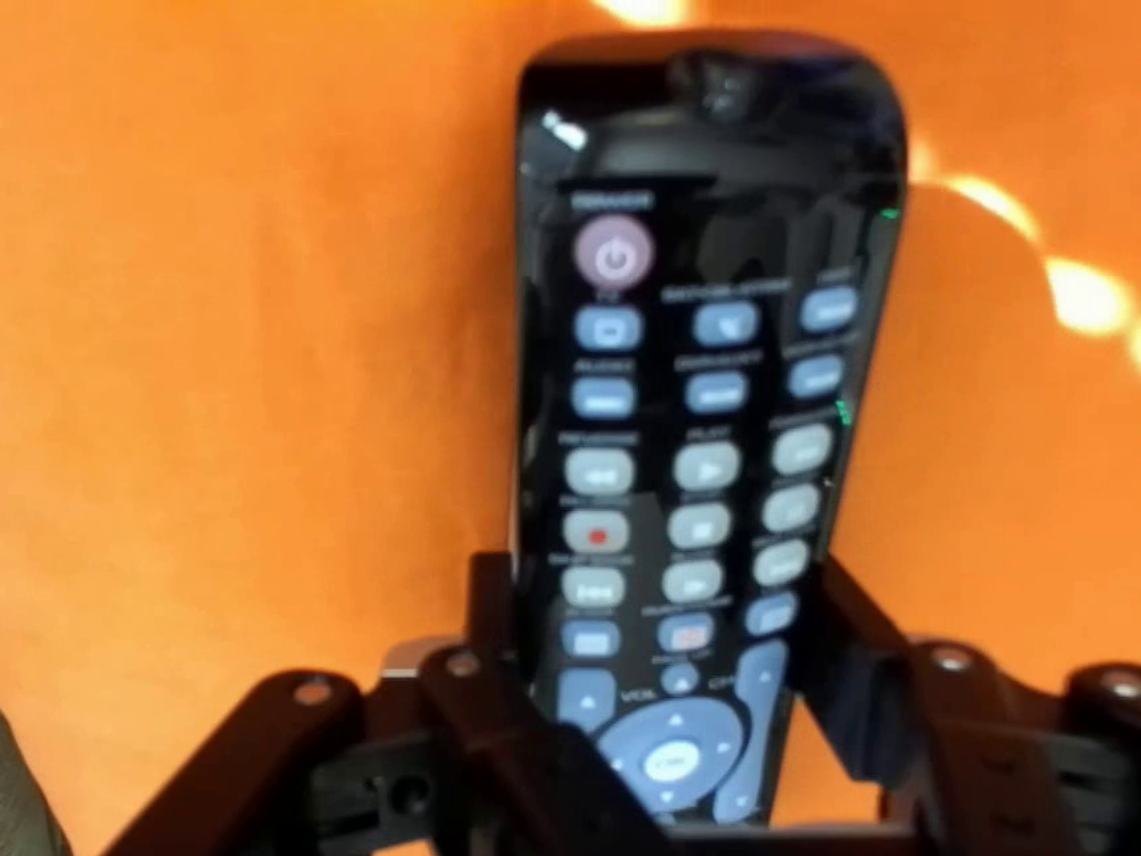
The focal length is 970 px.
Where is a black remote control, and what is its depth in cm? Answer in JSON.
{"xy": [711, 161], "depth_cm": 11.1}
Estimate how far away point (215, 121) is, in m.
0.158
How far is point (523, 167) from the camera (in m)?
0.115
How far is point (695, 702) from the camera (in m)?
0.152
